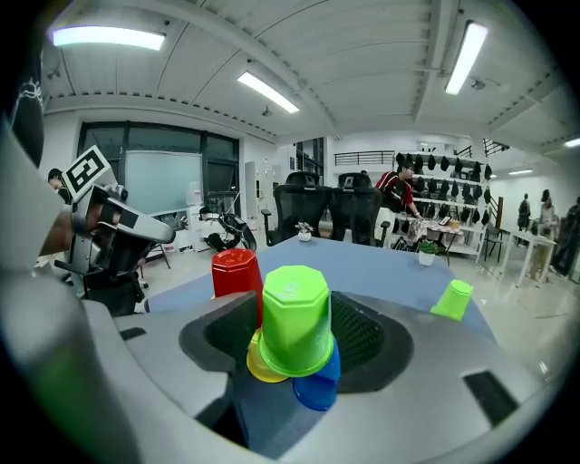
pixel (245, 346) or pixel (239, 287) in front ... Pixel (245, 346)
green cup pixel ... (294, 318)
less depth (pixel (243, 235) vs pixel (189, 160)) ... Pixel (243, 235)
